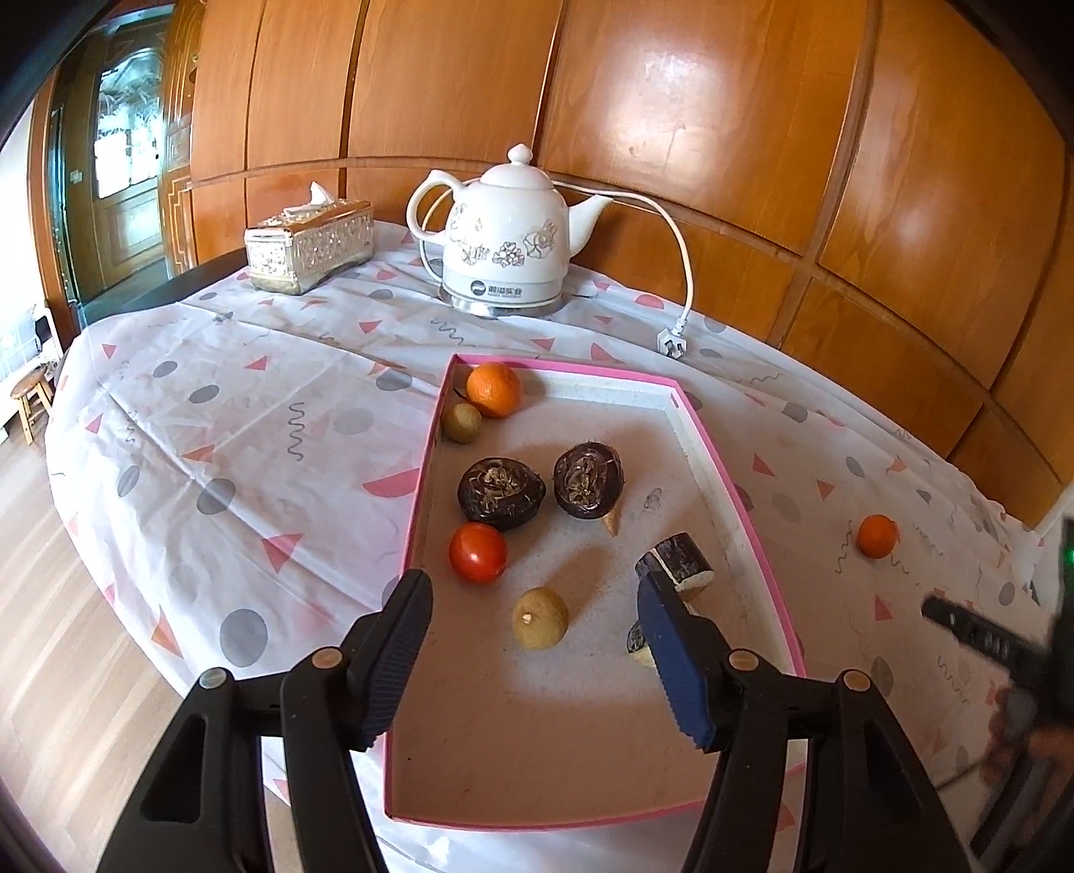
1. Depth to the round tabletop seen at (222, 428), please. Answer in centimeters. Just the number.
25.0
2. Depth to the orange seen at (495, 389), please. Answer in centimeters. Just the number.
27.7
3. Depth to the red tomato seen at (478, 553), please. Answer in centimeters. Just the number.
18.6
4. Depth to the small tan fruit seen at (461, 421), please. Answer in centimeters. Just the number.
26.0
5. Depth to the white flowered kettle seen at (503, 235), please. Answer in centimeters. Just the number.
37.4
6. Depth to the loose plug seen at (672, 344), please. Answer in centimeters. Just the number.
41.8
